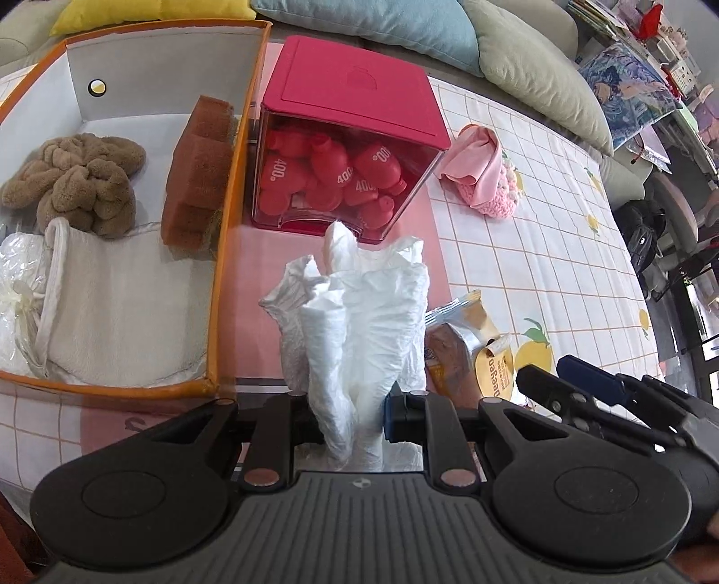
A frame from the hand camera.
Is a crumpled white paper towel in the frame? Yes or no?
yes
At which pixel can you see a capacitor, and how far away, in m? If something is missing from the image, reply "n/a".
n/a
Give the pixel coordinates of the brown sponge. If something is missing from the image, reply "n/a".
column 200, row 171
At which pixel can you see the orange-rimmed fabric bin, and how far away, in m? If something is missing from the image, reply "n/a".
column 225, row 252, 0.125 meters
